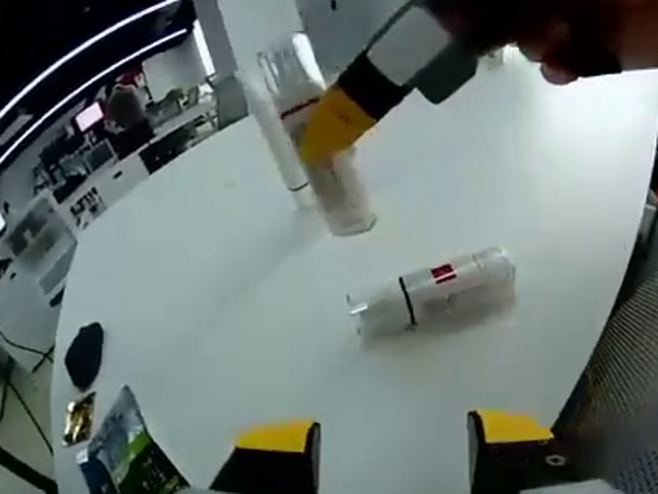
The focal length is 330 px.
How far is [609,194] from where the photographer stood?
0.256m

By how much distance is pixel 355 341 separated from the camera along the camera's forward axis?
0.236 m

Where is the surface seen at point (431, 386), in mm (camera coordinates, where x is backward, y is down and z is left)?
(-187, 89, -63)

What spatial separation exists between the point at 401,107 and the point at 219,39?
2.579 meters

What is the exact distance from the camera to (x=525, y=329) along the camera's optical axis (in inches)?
7.50

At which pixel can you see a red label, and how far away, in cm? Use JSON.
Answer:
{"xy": [443, 273], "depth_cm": 21.8}

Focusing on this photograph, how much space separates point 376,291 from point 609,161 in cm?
36.5

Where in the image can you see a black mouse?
(84, 355)

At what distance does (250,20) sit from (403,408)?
118.00 inches

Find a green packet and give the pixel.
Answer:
(133, 460)

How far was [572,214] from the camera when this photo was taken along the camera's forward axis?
0.834ft

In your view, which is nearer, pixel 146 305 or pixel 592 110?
pixel 146 305

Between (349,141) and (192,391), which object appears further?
(192,391)

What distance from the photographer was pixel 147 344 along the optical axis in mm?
316

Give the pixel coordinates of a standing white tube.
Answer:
[274,127]

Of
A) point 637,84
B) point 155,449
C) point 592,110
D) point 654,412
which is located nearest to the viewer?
point 654,412

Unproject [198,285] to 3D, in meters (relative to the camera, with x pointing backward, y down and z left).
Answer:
(-0.364, 0.043, 0.155)

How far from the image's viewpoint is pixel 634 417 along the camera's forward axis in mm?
103

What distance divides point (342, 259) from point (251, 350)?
0.395 feet

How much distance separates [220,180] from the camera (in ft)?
2.079

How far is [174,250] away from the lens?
463 mm
